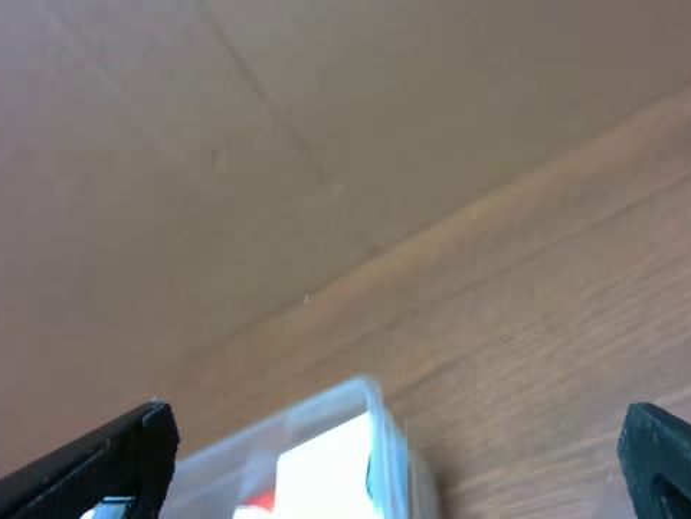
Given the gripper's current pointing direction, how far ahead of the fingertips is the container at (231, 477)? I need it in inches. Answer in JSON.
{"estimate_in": 8}
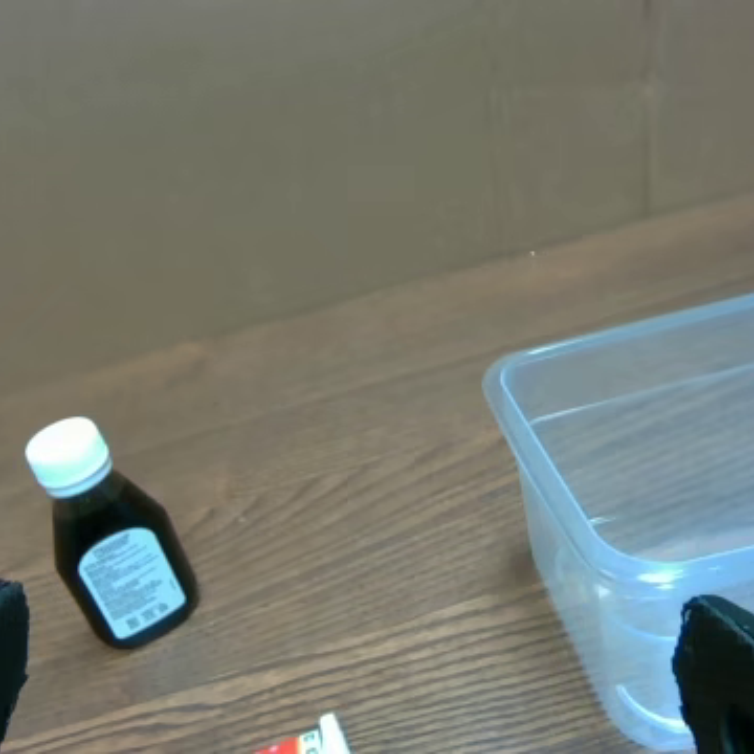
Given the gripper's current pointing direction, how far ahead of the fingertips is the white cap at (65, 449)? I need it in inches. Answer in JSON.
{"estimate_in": 6}
